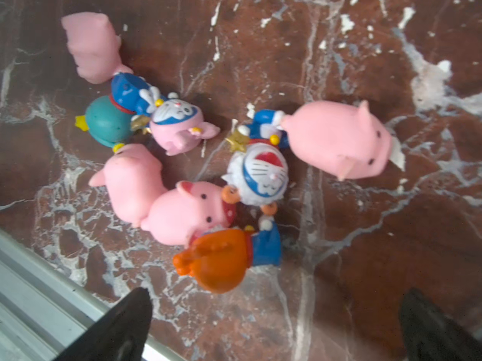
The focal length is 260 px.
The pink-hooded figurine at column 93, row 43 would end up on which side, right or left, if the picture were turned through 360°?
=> left
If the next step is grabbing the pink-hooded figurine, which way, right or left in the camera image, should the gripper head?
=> left
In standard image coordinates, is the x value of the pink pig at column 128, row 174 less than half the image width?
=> yes
